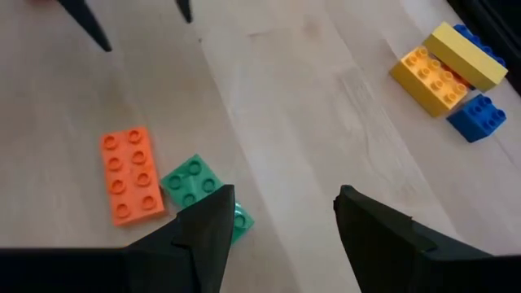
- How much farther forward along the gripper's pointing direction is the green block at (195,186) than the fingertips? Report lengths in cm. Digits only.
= 6.3
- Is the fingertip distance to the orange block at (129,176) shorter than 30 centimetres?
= Yes.
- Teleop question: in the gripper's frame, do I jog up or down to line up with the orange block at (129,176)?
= down
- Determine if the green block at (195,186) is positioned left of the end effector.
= Yes.
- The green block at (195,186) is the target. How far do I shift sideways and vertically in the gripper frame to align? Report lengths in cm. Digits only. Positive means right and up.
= [-5.5, -3.1]
